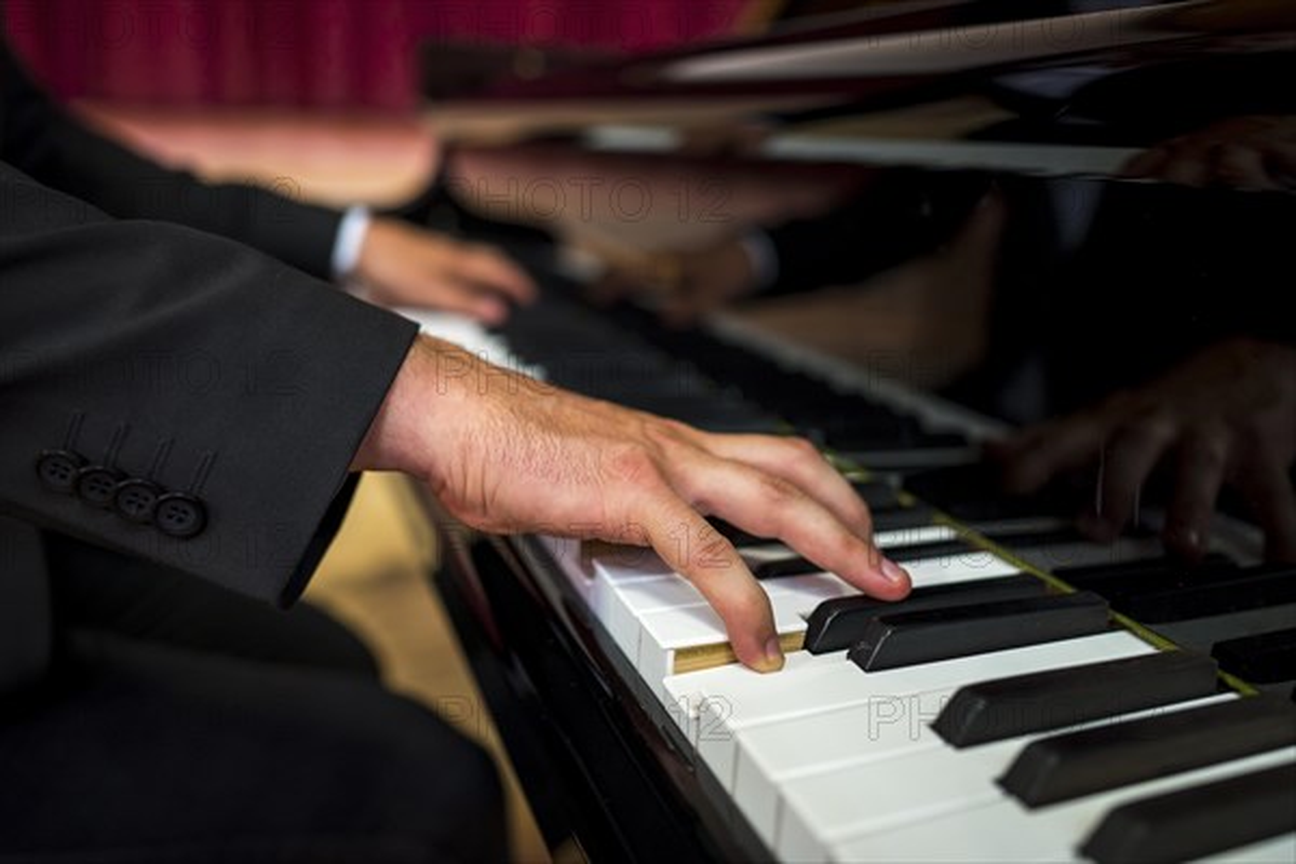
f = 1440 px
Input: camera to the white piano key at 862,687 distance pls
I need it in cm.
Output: 42.3
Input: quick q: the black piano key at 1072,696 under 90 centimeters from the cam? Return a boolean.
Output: True
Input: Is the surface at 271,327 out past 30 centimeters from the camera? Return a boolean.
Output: True
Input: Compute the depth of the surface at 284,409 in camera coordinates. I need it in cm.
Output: 45.2
